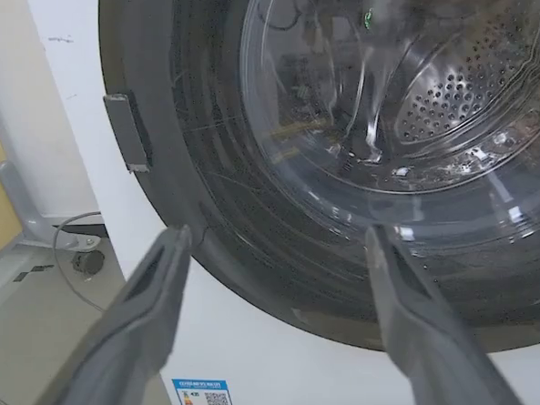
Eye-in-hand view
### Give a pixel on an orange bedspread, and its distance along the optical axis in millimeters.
not visible

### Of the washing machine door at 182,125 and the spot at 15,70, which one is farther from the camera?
the spot at 15,70

